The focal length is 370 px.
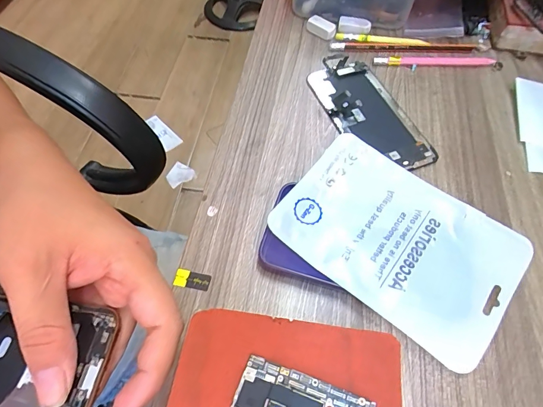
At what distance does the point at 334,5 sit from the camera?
0.397 metres

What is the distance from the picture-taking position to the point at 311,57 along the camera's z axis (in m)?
0.381

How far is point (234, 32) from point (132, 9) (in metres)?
0.539

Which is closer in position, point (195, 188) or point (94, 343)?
point (94, 343)

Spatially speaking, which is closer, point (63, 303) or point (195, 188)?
point (63, 303)

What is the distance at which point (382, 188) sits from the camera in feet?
0.918

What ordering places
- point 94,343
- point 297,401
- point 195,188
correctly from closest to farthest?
point 297,401, point 94,343, point 195,188

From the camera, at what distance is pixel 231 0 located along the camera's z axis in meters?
1.561

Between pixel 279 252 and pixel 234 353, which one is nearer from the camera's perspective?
pixel 234 353

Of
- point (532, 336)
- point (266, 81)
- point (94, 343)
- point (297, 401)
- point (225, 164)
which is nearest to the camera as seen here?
point (297, 401)

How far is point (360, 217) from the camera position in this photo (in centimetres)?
27.0

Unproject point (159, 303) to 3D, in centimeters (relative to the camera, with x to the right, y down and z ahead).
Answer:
(-6.0, 5.4, 19.9)

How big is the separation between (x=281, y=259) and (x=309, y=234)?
2.8 cm

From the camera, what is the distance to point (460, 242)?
25.7 cm

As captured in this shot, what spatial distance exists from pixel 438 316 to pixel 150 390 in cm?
17.3

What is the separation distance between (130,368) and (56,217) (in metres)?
0.265

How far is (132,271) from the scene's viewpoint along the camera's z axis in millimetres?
199

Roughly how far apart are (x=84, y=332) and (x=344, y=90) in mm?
283

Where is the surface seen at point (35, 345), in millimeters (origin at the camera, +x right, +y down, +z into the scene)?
(-114, 68, 181)

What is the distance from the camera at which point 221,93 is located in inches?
54.27

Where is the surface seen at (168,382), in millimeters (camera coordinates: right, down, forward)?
(-62, 107, 223)

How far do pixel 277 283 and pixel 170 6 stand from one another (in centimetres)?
170.9

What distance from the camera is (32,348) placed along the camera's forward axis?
0.181m
